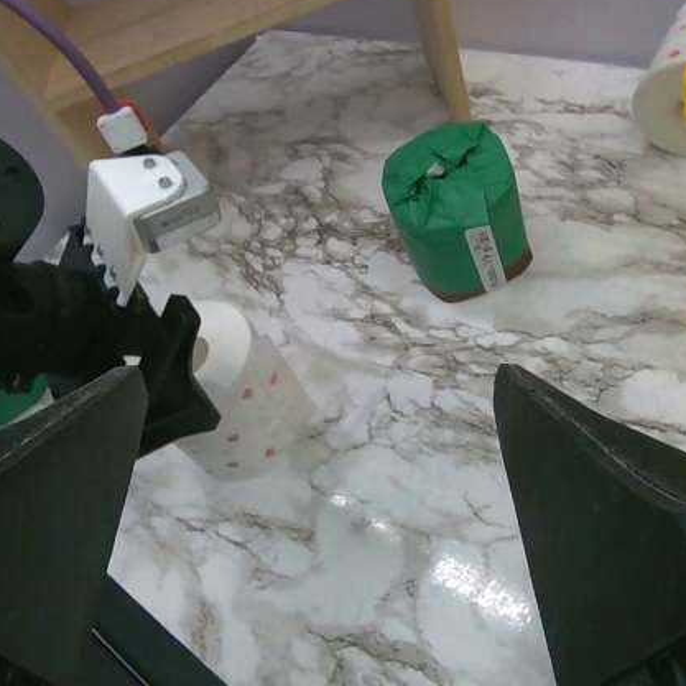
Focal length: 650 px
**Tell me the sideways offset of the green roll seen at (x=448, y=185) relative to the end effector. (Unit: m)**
0.091 m right

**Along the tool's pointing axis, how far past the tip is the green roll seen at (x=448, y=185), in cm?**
30.5 cm

